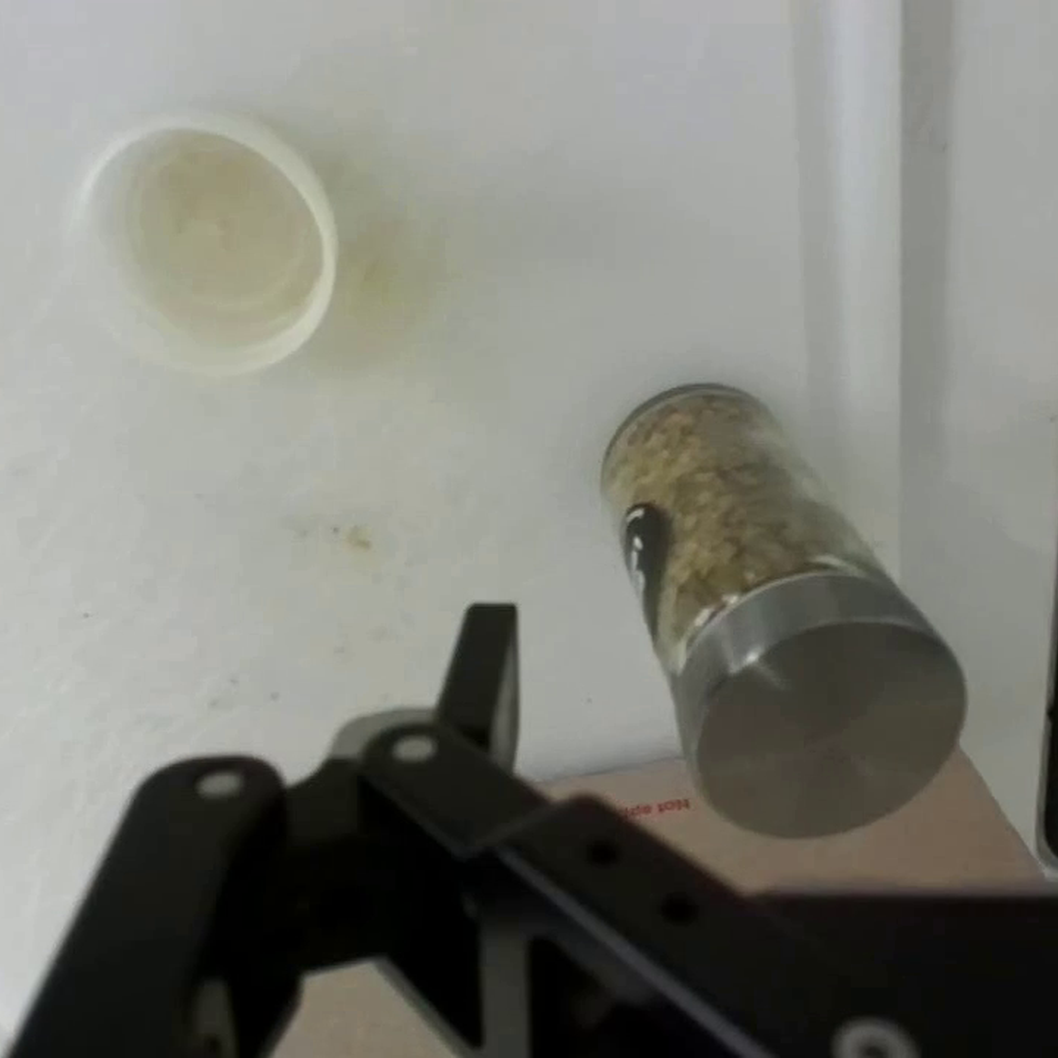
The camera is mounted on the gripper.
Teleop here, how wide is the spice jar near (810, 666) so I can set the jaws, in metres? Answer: 0.040 metres.
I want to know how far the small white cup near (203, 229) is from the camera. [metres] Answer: 0.202 metres.
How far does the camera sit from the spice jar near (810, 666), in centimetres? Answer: 15.8 centimetres.
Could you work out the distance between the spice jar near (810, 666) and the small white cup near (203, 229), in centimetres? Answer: 13.7 centimetres.
